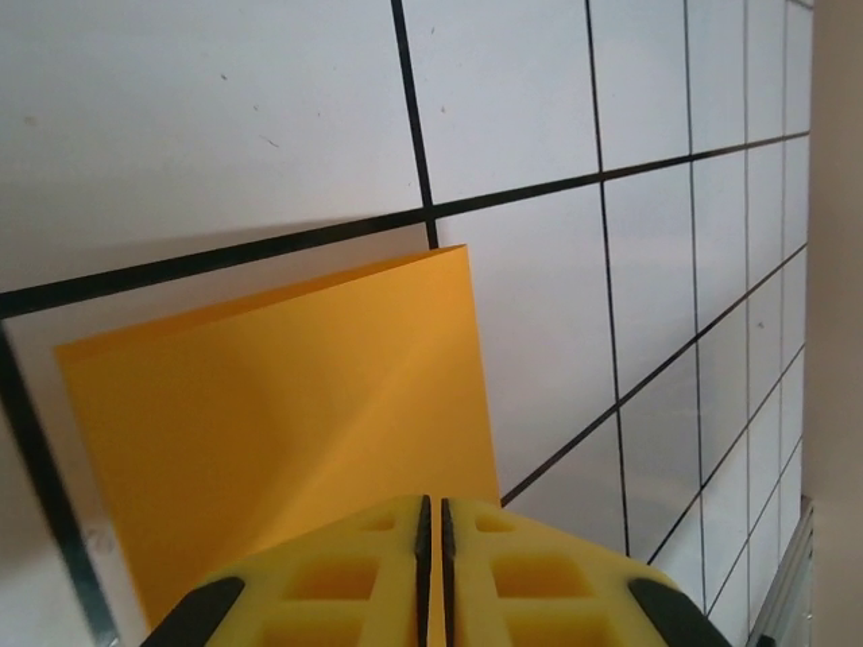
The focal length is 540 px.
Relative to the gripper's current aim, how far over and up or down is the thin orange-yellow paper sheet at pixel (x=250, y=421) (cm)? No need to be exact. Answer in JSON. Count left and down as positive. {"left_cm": 4, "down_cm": -1}
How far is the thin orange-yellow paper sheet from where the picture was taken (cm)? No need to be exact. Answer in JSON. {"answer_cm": 10}
